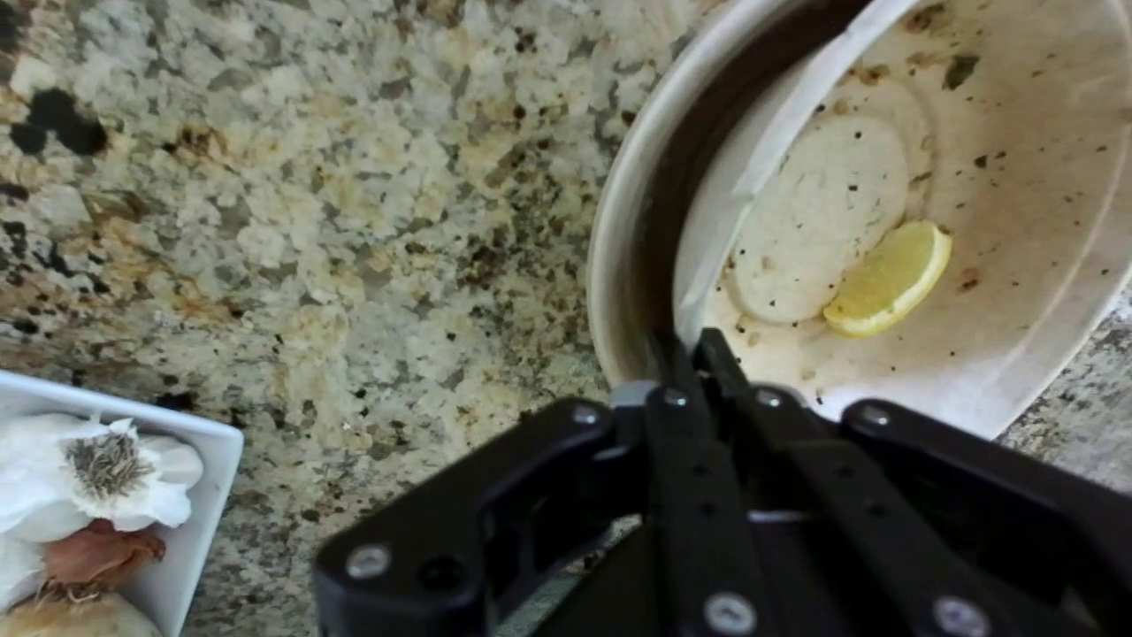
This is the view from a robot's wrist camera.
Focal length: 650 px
**Question:** How long would the lemon wedge at (890, 279) be if I held it up to a ruler?
**Answer:** 5.5 cm

**Question:** Depth to the lemon wedge at (890, 279), please.
**Answer:** 26.1 cm

